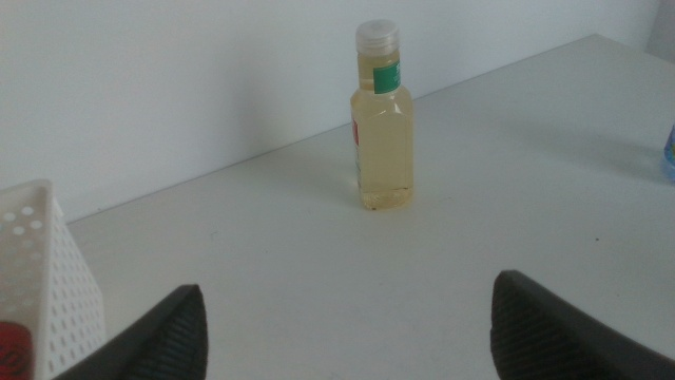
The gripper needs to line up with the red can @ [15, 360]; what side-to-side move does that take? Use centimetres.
Left by 27.5 cm

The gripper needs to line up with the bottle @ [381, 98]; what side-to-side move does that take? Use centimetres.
Right by 3.9 cm

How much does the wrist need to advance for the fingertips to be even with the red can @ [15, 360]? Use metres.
0.223 m

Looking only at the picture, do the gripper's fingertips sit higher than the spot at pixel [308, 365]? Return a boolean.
True

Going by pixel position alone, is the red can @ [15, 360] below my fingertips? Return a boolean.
True

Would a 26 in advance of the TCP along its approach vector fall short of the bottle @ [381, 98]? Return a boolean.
False

